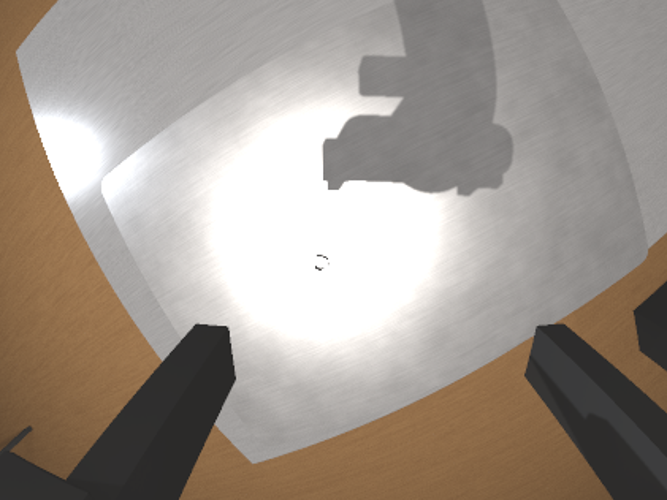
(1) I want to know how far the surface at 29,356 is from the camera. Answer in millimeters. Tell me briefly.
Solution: Roughly 1532 mm.
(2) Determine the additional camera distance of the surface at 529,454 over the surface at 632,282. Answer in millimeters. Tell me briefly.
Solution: It's 249 mm farther away.
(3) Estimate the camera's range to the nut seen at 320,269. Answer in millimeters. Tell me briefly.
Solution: 334 mm from the camera.
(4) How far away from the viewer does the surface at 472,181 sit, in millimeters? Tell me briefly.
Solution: I'd say 310 mm.
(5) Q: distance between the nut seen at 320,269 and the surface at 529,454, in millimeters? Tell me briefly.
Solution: approx 1861 mm
